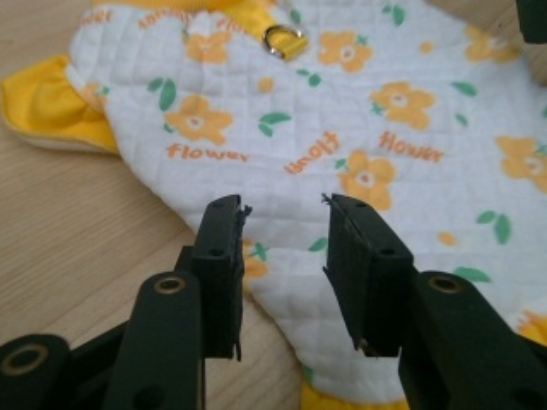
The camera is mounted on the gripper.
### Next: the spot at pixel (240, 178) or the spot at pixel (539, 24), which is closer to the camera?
The spot at pixel (240, 178)

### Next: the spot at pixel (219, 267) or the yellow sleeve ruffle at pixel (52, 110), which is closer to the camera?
The spot at pixel (219, 267)

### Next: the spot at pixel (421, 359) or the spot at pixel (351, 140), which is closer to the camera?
The spot at pixel (421, 359)

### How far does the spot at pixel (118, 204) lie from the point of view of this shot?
15.1 centimeters

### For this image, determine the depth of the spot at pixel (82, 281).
13.4 centimeters

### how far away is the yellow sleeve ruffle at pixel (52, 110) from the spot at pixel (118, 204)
5.5 centimeters

